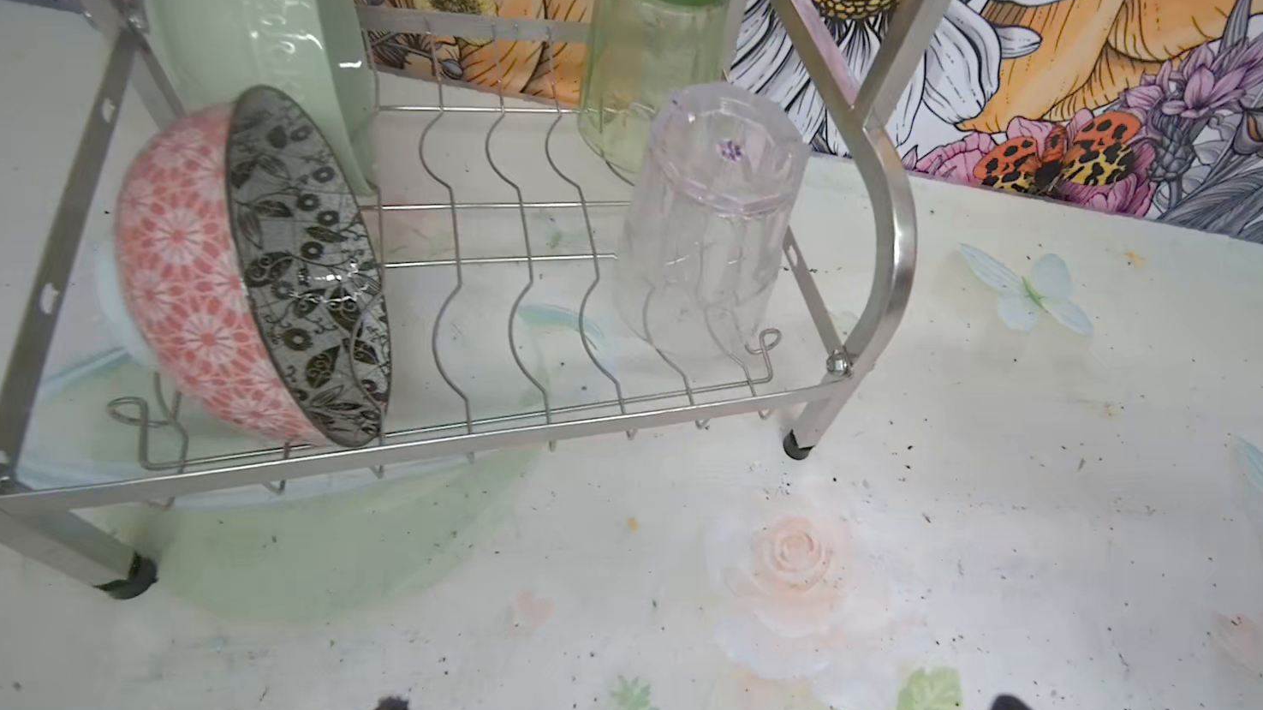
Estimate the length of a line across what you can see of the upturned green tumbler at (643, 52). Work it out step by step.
Physical size: about 7.1 cm
Edges: (587, 44), (720, 64)
Apparent size = sqrt((720 - 587)^2 + (64 - 44)^2) = 134 px
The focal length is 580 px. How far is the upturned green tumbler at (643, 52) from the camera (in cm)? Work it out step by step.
Depth = focal length * physical size / apparent size = 580 * 7.1 / 134 = 30.7 cm
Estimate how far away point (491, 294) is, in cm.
34.2
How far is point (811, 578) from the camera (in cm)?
30.2
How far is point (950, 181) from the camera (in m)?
0.554
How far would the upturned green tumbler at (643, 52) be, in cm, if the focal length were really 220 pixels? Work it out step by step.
Depth = focal length * physical size / apparent size = 220 * 7.1 / 134 = 11.7 cm
